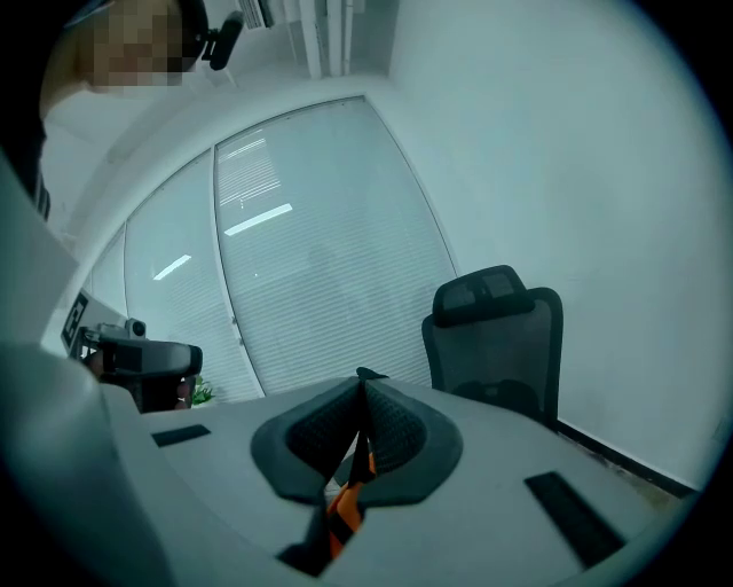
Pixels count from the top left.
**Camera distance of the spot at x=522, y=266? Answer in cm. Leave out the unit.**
52.3

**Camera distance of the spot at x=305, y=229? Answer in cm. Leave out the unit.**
75.3

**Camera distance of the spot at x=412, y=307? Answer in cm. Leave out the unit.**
77.7

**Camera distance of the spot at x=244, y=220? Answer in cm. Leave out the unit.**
73.2

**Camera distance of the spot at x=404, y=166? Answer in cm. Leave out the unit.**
80.4

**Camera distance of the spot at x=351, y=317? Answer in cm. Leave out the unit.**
75.4

